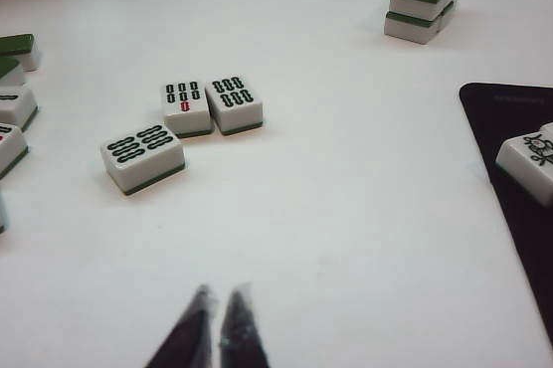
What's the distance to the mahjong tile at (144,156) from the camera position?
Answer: Estimated at 285 mm.
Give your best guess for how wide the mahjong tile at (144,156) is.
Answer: 48 mm, roughly.
